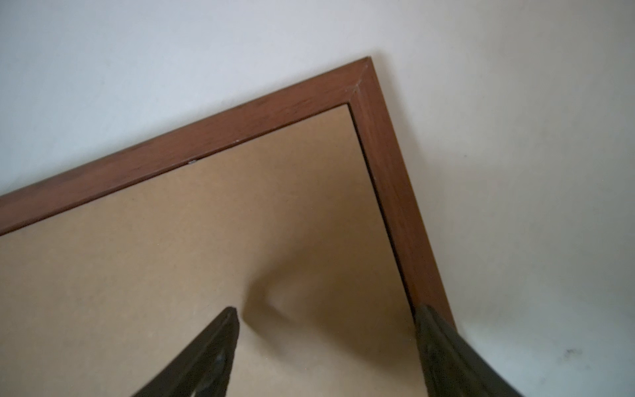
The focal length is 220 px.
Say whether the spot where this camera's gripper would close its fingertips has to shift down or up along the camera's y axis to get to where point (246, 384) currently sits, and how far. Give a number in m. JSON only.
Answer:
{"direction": "down", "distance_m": 0.034}

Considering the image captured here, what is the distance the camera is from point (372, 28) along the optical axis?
0.367ft

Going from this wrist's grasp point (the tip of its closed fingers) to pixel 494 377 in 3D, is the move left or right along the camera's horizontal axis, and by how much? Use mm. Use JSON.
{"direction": "right", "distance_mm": 49}

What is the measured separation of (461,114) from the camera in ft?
0.360

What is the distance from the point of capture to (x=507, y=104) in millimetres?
109

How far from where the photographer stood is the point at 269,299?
10.3 centimetres

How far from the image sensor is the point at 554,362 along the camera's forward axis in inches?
4.22

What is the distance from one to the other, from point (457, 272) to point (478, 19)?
0.388 ft

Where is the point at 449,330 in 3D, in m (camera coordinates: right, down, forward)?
(0.046, 0.047, 0.081)

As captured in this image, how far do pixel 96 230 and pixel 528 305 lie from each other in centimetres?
21.2

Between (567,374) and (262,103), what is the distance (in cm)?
18.9

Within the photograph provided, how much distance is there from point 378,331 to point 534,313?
0.255ft

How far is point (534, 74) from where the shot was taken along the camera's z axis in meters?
0.109

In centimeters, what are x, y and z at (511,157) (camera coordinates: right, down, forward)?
(9.1, -1.7, 10.9)

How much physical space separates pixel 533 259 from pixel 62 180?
0.230 metres

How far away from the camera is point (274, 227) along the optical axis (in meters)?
0.102

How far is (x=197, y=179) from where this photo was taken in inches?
4.08

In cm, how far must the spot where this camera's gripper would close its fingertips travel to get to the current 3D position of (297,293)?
1.6

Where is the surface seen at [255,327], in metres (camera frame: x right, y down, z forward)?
(-0.032, 0.059, 0.104)

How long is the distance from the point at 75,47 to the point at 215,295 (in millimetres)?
144

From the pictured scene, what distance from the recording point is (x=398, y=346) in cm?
10.1

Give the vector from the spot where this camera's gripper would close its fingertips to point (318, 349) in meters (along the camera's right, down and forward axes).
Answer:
(-0.002, 0.017, 0.008)
